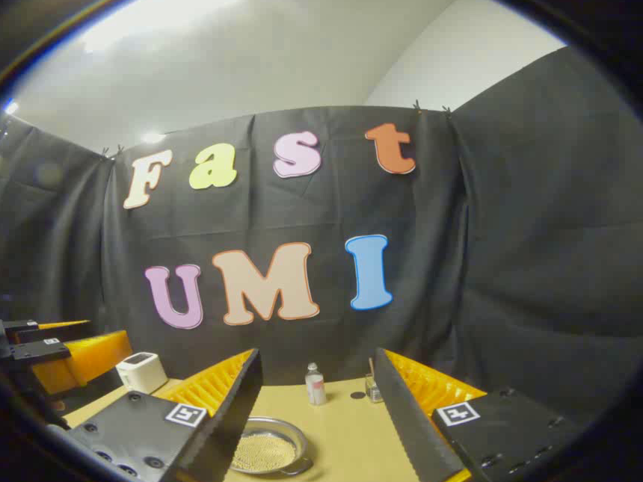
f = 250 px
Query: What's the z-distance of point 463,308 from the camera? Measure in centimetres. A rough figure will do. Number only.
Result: 85
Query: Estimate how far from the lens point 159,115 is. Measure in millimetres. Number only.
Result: 1880
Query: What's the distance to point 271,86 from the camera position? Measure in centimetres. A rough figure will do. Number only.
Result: 195
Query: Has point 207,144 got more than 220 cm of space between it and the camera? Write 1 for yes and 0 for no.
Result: 0
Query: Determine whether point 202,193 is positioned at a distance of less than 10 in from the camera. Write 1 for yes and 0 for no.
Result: 0
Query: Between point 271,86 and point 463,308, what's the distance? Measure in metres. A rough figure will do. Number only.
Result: 2.64
